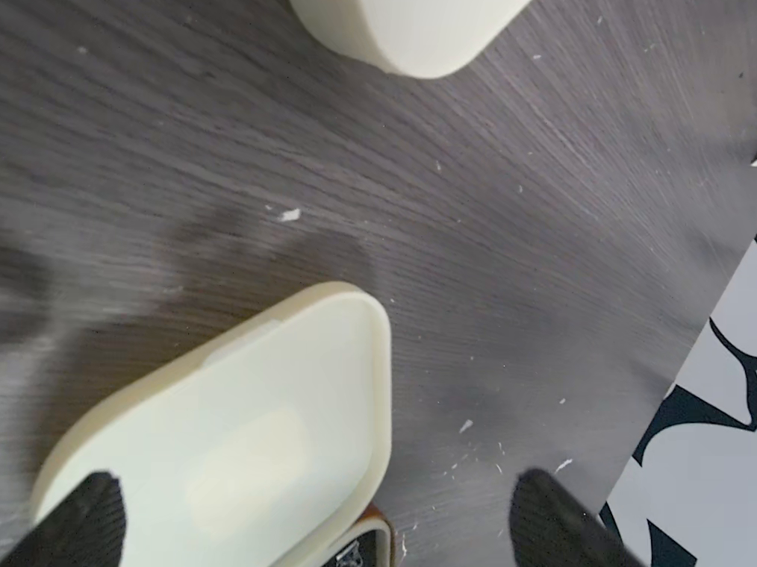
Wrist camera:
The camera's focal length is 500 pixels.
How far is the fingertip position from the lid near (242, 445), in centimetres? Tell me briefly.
The distance separating the lid near (242, 445) from the fingertips is 6.0cm.
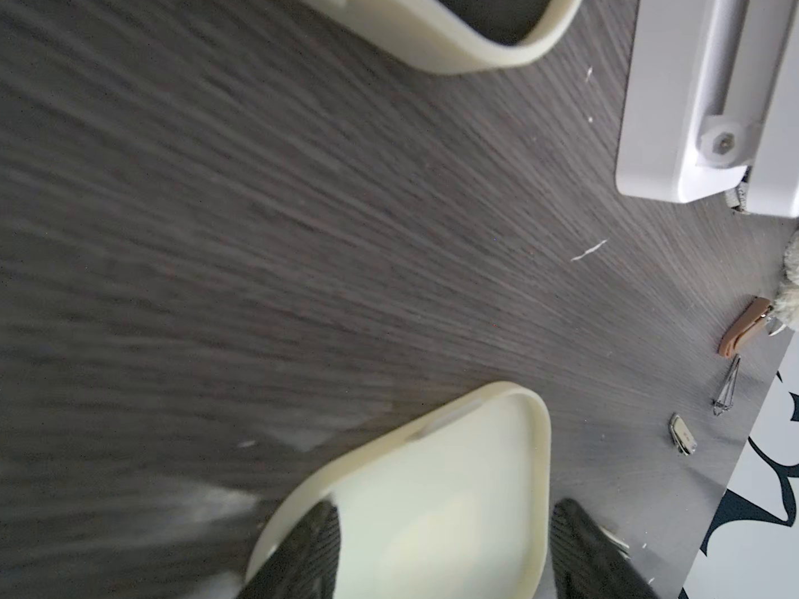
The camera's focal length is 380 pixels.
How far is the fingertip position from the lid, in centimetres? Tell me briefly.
The distance separating the lid from the fingertips is 2.3cm.
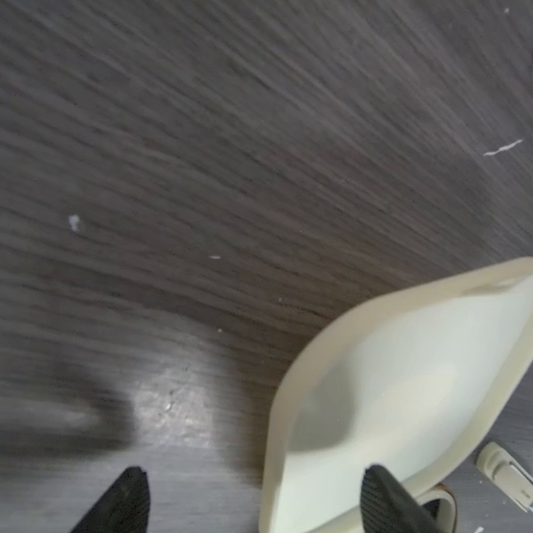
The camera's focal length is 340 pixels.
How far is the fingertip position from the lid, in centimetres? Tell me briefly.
The distance separating the lid from the fingertips is 5.4cm.
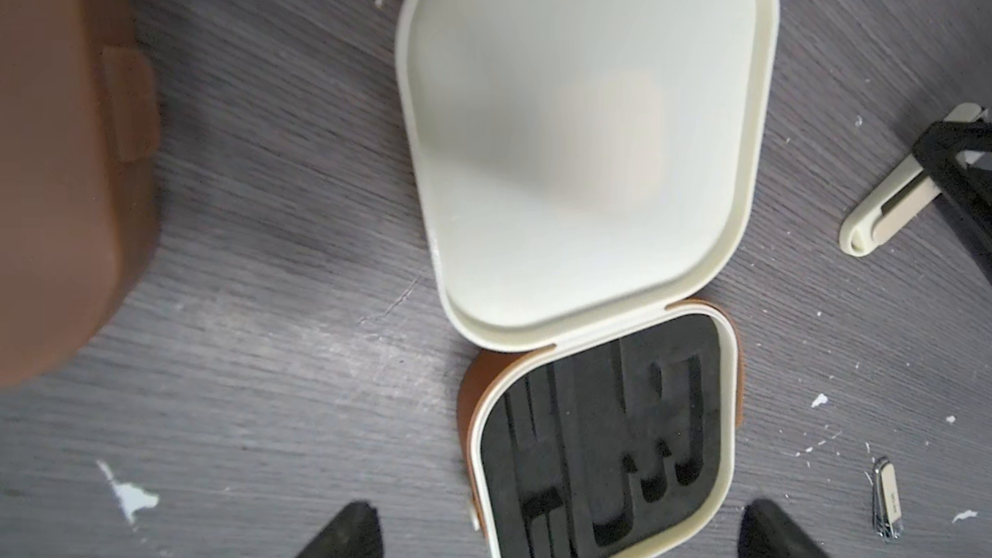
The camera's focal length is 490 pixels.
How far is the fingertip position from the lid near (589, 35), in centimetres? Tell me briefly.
The distance separating the lid near (589, 35) from the fingertips is 10.5cm.
